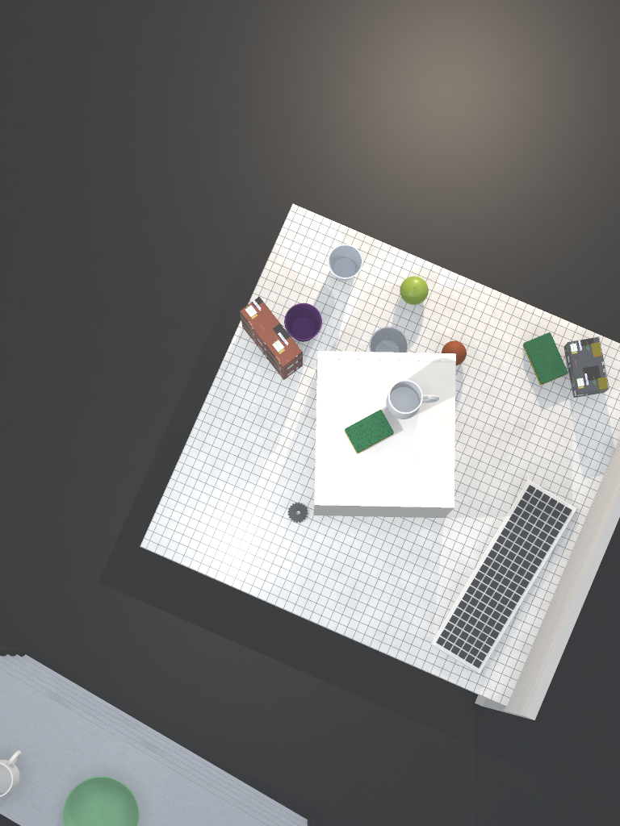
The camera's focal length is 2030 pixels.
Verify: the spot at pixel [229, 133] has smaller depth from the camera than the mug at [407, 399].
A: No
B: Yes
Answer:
A
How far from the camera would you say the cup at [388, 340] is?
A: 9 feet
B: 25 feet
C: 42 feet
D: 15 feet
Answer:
D
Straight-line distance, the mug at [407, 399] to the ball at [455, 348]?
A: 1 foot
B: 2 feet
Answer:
A
